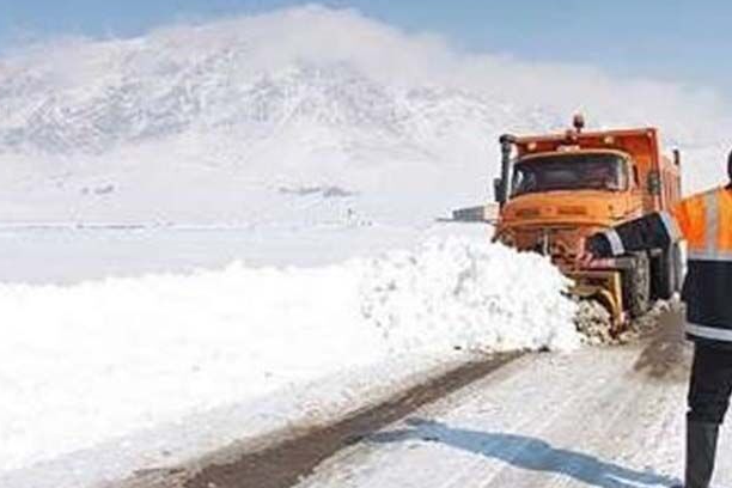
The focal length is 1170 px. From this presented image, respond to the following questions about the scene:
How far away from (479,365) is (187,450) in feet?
15.6

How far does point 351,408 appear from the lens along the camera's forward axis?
376 inches

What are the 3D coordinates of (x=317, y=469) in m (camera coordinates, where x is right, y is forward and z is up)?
(-0.31, 7.42, -1.43)

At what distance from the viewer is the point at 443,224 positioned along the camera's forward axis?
7131cm

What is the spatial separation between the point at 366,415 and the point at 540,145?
910 cm

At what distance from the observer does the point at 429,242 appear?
14965 millimetres

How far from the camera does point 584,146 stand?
17.1 meters

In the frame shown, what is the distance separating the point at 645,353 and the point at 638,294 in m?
2.32

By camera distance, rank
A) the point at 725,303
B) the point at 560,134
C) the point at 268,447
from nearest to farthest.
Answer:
the point at 725,303
the point at 268,447
the point at 560,134

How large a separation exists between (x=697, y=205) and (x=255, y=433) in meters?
3.77

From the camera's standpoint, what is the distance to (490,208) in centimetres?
1616

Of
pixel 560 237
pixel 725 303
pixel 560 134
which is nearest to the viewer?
pixel 725 303

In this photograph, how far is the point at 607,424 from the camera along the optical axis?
8.79m

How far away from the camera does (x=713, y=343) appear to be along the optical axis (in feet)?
20.8

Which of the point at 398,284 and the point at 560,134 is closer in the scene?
the point at 398,284

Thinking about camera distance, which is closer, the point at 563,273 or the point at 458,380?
the point at 458,380

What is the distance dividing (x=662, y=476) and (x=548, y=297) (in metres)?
6.61

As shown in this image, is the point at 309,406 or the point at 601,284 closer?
the point at 309,406

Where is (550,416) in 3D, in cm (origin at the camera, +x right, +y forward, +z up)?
(144, 907, -135)

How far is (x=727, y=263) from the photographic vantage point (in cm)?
632

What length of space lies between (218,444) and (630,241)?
3293 mm

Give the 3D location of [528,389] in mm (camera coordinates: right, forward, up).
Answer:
(1452, 10429, -1302)

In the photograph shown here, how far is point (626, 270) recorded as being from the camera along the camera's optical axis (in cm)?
1448
